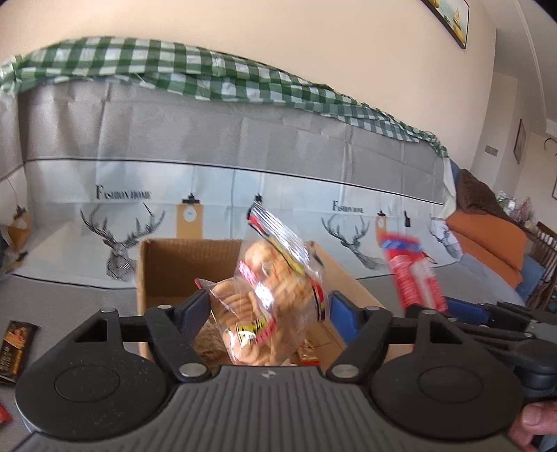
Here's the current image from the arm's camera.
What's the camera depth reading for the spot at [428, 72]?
939 mm
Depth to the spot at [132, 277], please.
406 mm
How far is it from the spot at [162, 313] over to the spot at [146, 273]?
282 mm
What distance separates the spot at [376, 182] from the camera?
810 mm
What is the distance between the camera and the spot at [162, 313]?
91 mm
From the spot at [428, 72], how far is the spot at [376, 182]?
798 mm
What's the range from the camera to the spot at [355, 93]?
788 mm
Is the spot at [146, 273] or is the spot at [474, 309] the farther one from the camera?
the spot at [146, 273]
